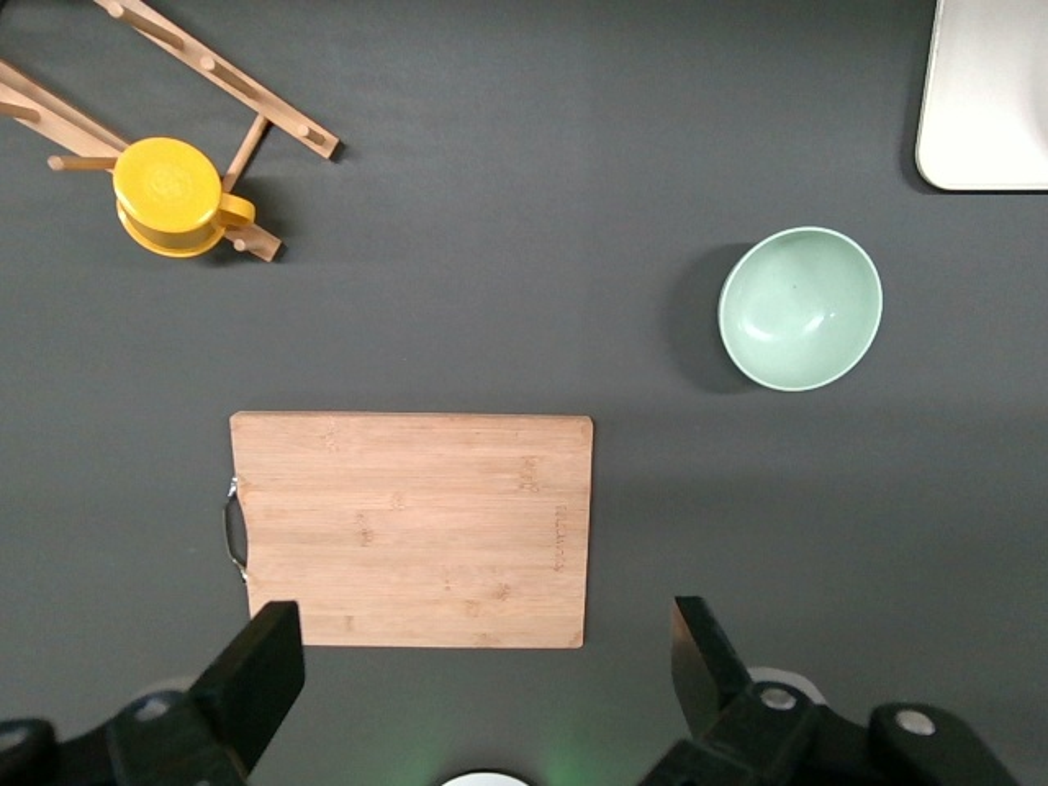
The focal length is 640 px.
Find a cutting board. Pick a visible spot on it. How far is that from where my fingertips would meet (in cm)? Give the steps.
Where the fingertips would meet: pixel (489, 639), depth: about 16.4 cm
Cutting board: pixel (413, 531), depth: about 60.5 cm
Ahead = object depth - fingertip depth = 60.5 - 16.4 = 44.1 cm
Right of the fingertips: about -10.0 cm
Down from the fingertips: about 6.3 cm
Straight-line distance = sqrt(ahead^2 + right^2 + down^2) = sqrt(44.1^2 + (-10.0)^2 + 6.3^2) = 45.7 cm
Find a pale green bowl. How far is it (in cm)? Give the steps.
Pixel: (798, 311)
Opposite edges: (719, 309), (881, 309)
Size in the image = 881 - 719 = 162 px
Actual size: about 13.1 cm
Distance from the camera = focal length * actual size / size in the image = 640 * 13.1 / 162 = 51.8 cm
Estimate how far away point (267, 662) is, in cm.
13.1
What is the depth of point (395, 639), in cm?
63.3
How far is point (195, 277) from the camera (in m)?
0.558
